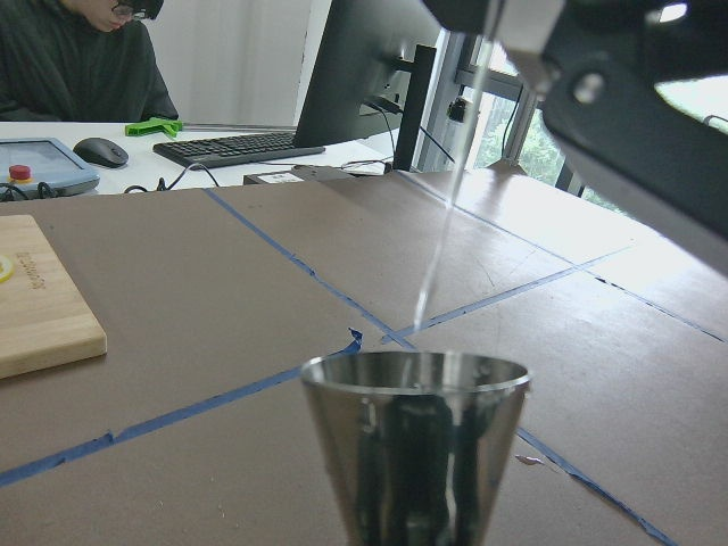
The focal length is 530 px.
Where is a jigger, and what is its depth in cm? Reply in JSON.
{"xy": [415, 427], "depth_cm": 17.0}
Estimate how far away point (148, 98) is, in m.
1.421
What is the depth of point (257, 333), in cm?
47.4
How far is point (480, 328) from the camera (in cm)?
56.6
